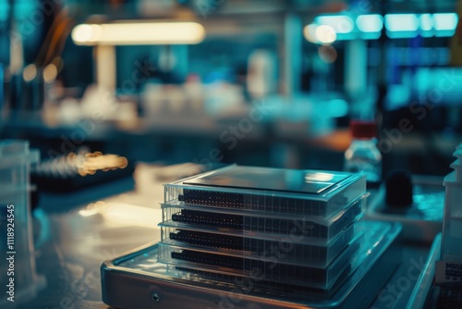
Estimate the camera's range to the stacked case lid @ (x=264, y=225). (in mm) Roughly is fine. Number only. 590
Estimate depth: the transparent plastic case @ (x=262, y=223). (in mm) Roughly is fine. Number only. 591
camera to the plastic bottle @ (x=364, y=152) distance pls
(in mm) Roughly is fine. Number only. 974
